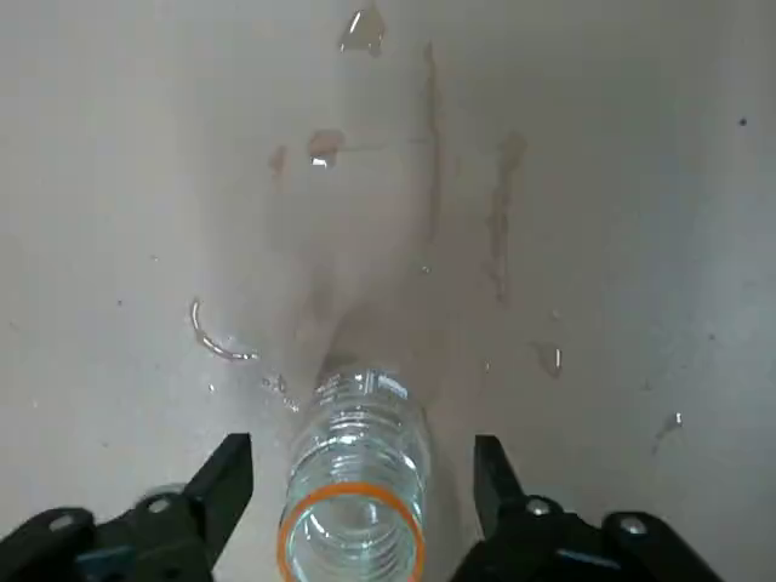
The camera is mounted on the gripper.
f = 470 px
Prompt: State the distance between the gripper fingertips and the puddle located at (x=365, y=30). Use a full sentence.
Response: From the fingertips, the distance to the puddle located at (x=365, y=30) comes to 7 inches.

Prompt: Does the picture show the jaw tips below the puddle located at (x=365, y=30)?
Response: Yes.

